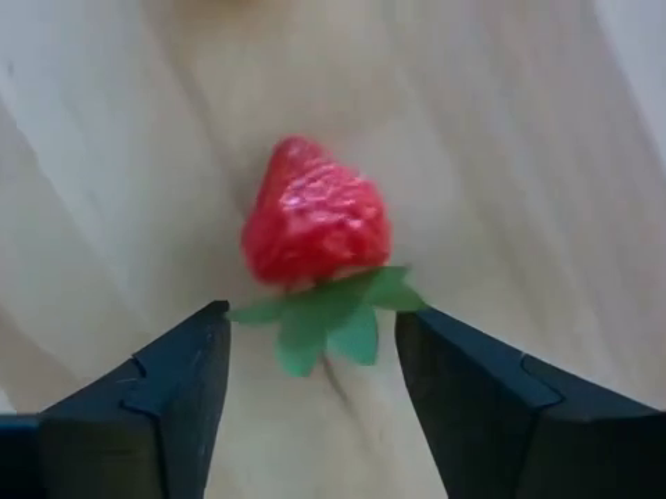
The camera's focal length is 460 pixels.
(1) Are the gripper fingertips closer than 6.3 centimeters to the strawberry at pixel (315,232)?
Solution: Yes
